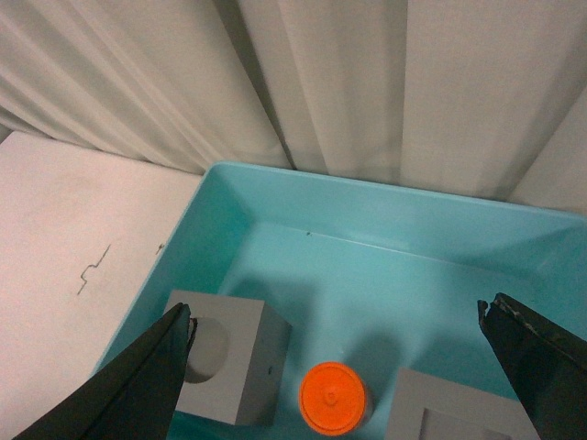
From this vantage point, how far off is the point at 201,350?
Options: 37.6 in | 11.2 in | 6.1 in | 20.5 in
11.2 in
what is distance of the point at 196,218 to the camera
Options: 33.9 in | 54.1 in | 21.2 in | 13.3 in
13.3 in
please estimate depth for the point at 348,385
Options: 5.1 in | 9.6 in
9.6 in
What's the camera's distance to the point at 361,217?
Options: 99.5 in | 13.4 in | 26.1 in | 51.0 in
13.4 in
